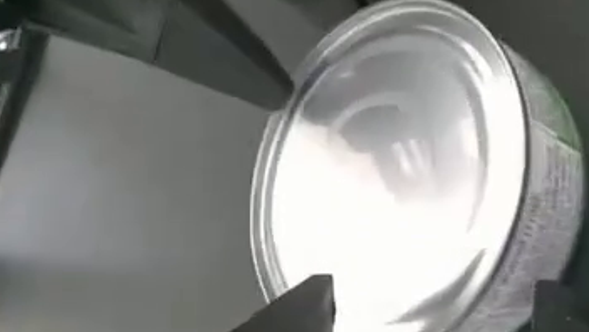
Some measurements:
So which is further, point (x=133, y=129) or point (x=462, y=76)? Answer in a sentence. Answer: Point (x=133, y=129), it's more distant.
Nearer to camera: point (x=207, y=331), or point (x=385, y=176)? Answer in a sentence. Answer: Pretty sure it's point (x=385, y=176).
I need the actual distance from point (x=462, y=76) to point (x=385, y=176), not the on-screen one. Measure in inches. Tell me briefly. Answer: Somewhere around 1.1 inches.
